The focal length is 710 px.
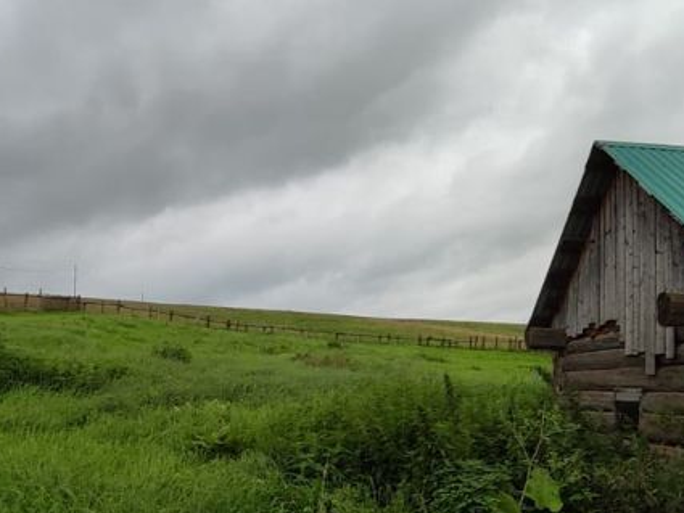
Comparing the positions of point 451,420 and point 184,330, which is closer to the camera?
point 451,420

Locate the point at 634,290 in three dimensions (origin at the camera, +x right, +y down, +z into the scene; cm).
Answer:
(405, 50, 981)

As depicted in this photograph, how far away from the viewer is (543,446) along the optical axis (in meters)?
8.54

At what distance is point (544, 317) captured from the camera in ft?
42.9

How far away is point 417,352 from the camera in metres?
41.1

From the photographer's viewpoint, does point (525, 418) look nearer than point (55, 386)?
Yes

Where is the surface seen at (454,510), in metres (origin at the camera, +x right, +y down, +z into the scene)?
(1.06, 2.42, 6.55)

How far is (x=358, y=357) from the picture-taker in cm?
2972

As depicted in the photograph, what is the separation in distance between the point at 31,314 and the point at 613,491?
1475 inches

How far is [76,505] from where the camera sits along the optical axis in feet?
18.4

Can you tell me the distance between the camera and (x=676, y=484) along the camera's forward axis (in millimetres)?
6605

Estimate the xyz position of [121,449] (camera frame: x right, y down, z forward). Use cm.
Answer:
(-258, 229, 823)

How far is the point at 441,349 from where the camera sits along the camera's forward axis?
49004 millimetres

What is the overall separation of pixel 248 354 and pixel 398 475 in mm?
20020

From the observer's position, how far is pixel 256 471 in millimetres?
7646

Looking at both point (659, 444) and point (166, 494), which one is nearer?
point (166, 494)

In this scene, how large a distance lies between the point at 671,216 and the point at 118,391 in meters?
10.1

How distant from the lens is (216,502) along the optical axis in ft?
20.3

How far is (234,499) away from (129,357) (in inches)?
570

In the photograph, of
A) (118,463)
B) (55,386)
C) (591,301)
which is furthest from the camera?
(55,386)

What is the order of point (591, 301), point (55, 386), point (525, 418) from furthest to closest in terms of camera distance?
1. point (55, 386)
2. point (591, 301)
3. point (525, 418)

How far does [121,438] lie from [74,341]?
16.1m

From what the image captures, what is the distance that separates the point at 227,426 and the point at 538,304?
20.5ft
